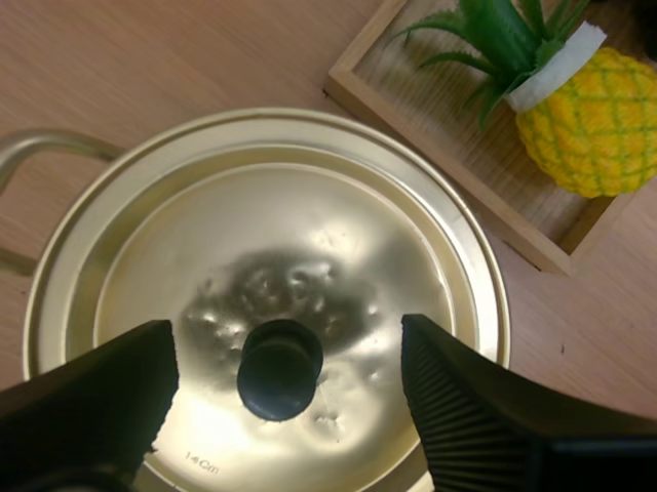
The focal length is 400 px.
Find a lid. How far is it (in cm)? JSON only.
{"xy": [256, 236], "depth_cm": 14.0}
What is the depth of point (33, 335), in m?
0.129
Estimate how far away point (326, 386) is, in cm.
14.2
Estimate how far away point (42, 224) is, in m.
0.197
